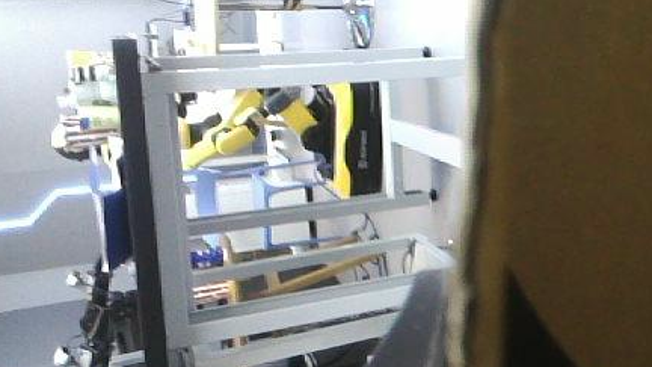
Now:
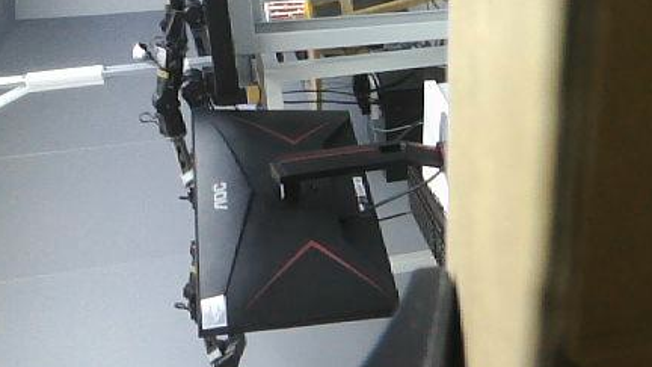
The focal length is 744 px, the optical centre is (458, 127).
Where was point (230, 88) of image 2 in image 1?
out of view
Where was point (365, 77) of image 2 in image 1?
[302, 358]
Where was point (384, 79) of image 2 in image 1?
[320, 358]
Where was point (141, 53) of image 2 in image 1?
[63, 358]
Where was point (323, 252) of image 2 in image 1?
out of view
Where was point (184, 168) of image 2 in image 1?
out of view
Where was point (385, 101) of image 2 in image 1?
out of view
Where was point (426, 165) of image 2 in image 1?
out of view
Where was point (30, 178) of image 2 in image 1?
out of view
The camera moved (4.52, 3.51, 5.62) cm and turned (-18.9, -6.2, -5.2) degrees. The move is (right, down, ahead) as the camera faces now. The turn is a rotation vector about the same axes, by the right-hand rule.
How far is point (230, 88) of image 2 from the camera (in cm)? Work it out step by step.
Match in image 1: out of view, so can't triangulate
Depth by eye: about 178.0 cm
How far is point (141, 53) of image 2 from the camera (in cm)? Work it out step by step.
Match in image 1: (63, 358)
Lens distortion: small
Without the rotation = (63, 358) rotated by (18.9, 6.2, 5.2) degrees = (167, 71)
Shift in x = 167 - 141 = 26 px
Pixels from centre = 167 - 458 = -291 px
Depth = (focal length * move right - pixels from centre * move ahead) / shift = (744 * 4.52 - (-291) * 5.62) / 26 = (3362.88 - (-1635.42)) / 26 = 4998.3 / 26 = 192.2 cm
